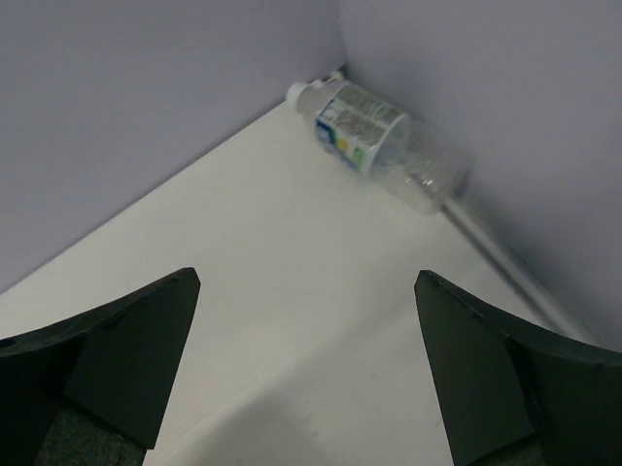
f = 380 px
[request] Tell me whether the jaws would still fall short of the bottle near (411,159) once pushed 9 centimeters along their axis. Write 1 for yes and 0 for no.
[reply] 1
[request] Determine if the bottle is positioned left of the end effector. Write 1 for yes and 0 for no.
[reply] 0
